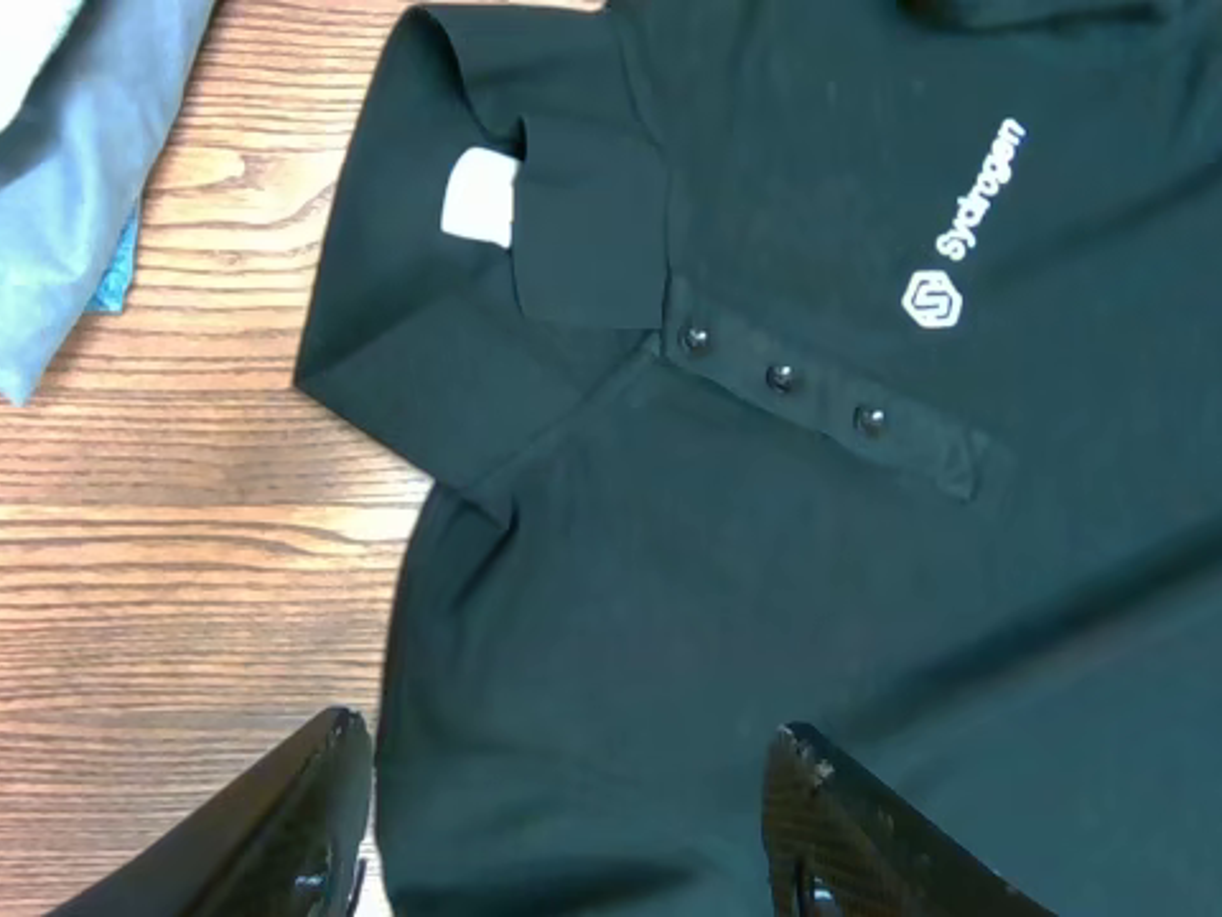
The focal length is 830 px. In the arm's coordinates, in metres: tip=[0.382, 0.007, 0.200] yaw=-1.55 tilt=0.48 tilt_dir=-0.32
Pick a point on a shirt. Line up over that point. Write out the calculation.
Shirt: pixel (884, 411)
Spot straight below the gripper: (474, 552)
Offset right in the image ≈ 0.142 m
Offset up in the image ≈ 0.051 m
Image right, in the arm's axes = (cos(yaw), sin(yaw)) = (cos(-1.55), sin(-1.55)) = (0.021, -1.000)
Image up, in the arm's axes = (-sin(yaw), cos(yaw)) = (1.000, 0.021)
Move = offset right × image right + offset up × image up = 0.142 × (0.021, -1.000) + 0.051 × (1.000, 0.021) = (0.054, -0.141) m
Goal = tip + move = (0.382, 0.007) + (0.054, -0.141) = (0.436, -0.134) m
Length of the move = √(0.054² + (-0.141)²) = 0.151 m
Lined up before moving (within 0.02 m)? 0.151 ≥ 0.02, so no
